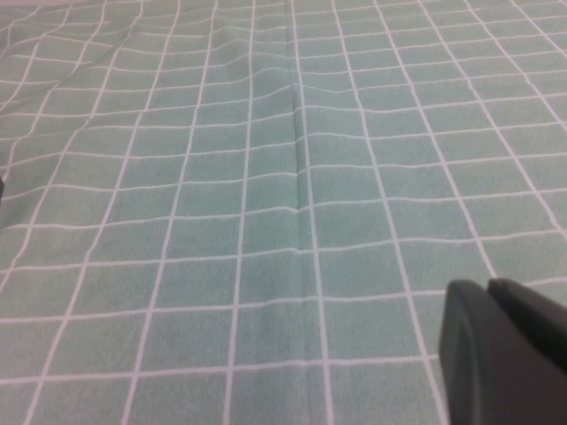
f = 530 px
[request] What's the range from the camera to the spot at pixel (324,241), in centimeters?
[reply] 31.9 centimeters.
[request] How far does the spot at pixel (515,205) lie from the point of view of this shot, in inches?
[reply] 12.7 inches.
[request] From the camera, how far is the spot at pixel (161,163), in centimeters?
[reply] 40.6 centimeters.
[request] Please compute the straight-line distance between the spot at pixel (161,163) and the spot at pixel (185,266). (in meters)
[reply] 0.116 meters.
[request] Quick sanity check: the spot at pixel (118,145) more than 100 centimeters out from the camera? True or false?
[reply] False.
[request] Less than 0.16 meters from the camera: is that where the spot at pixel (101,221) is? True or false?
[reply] False.
